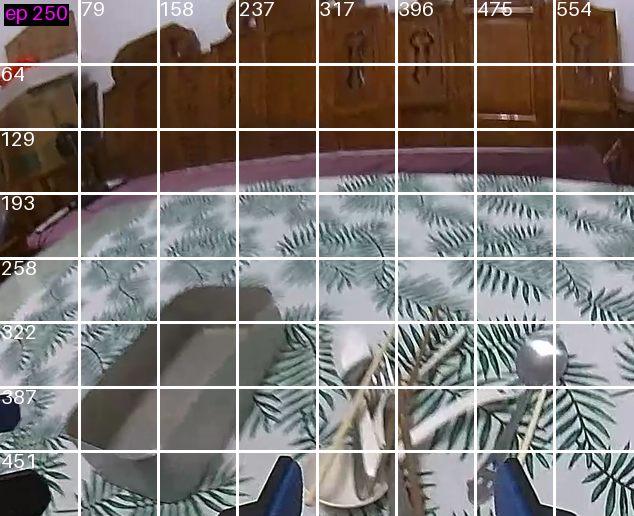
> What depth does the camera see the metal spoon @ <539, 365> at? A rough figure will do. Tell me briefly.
Depth: 12 inches.
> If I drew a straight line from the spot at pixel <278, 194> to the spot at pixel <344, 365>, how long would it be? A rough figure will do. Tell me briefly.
About 21 inches.
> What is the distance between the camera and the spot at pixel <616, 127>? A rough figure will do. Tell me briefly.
43 inches from the camera.
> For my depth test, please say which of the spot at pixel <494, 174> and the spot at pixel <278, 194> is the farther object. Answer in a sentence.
It's the spot at pixel <494, 174>.
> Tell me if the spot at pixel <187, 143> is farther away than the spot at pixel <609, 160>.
Yes.
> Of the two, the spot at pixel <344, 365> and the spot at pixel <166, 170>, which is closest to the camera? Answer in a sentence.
The spot at pixel <344, 365> is nearer.
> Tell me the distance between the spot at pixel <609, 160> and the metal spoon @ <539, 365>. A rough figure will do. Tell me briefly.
Best guess: 39 inches.
